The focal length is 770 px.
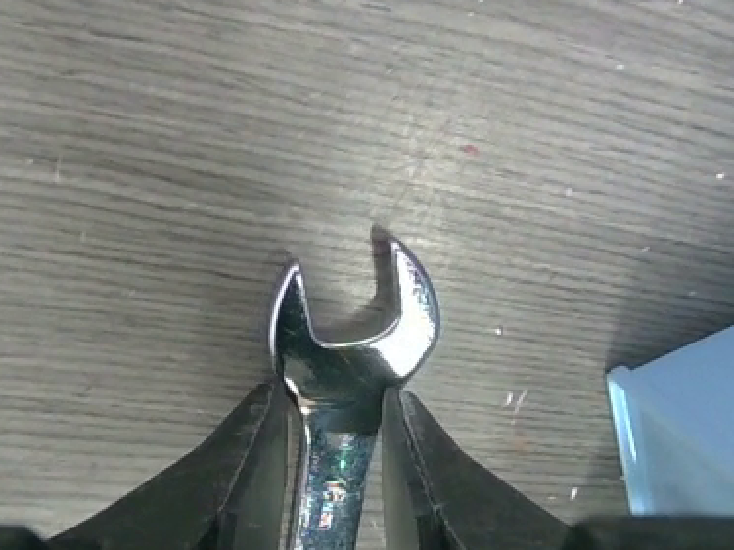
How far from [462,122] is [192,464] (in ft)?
0.258

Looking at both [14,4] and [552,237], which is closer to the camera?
[14,4]

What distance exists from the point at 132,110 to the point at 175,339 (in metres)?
0.041

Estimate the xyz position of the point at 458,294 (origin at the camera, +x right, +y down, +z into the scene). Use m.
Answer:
(0.018, 0.004, 0.154)

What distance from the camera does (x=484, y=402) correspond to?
16.4 centimetres

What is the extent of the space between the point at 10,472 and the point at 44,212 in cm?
5.1

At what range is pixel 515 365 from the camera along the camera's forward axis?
163 millimetres

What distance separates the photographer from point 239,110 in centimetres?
12.9

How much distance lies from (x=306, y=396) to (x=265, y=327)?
0.017m

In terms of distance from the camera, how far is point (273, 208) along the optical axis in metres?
0.137

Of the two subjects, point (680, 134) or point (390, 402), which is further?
point (680, 134)

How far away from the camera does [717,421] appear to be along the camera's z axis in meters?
0.147

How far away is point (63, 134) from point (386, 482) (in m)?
0.079

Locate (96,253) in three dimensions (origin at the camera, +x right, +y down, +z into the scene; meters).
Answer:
(-0.046, -0.004, 0.130)

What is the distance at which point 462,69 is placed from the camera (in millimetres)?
138

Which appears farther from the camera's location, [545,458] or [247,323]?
[545,458]

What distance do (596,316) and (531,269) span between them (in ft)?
0.067

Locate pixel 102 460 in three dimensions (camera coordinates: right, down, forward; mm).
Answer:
(-51, 36, 143)

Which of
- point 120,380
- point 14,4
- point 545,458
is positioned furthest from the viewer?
point 545,458

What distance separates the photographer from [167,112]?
12.6 centimetres

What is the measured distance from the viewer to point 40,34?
0.117 meters

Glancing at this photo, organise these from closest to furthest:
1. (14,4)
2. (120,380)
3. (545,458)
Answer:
(14,4)
(120,380)
(545,458)

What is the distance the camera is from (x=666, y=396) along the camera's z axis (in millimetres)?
158
